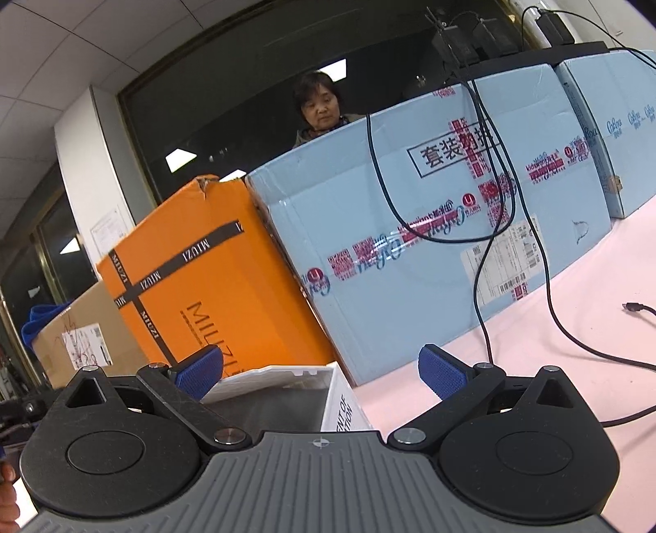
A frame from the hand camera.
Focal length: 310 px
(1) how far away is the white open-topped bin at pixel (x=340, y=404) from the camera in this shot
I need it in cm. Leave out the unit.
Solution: 20.1
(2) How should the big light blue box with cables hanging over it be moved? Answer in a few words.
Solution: Clear the cables first, then use both hands.
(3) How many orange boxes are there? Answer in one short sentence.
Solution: There is one orange box.
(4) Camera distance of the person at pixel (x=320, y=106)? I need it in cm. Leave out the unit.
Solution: 97.7
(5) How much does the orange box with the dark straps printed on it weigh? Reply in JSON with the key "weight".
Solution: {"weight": "can't tell from the photo"}
